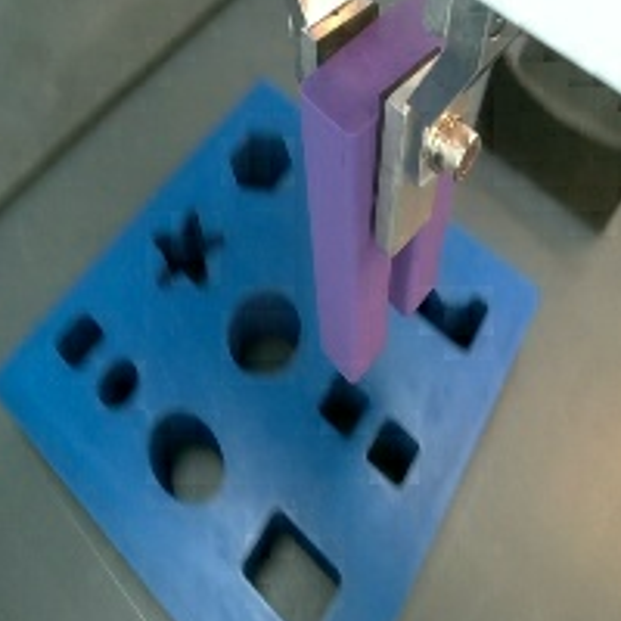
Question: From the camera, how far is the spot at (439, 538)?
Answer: 288 millimeters

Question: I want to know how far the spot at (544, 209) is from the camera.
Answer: 375 millimeters

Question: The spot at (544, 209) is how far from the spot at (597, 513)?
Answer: 176 millimeters

